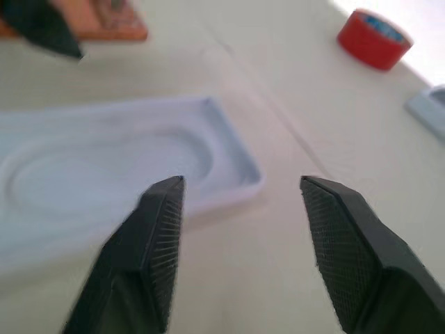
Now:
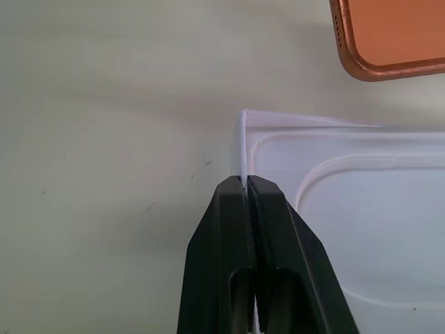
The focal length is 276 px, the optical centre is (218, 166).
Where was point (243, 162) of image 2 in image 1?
out of view
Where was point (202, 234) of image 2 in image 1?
on the gripper
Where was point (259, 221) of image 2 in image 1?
on the gripper
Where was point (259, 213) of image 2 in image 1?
on the gripper
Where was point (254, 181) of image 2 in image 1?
out of view
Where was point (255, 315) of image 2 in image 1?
out of view
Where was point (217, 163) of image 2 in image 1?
out of view
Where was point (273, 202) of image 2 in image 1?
on the gripper
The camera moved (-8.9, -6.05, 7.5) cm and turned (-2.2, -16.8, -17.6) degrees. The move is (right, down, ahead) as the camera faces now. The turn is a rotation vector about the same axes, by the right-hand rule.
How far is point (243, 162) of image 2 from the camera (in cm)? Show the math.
Same point in image 1: out of view, so can't triangulate
Depth by eye: about 10.6 cm
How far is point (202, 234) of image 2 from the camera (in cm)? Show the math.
Same point in image 1: it moves with the camera, so can't triangulate
Depth by eye: about 6.7 cm
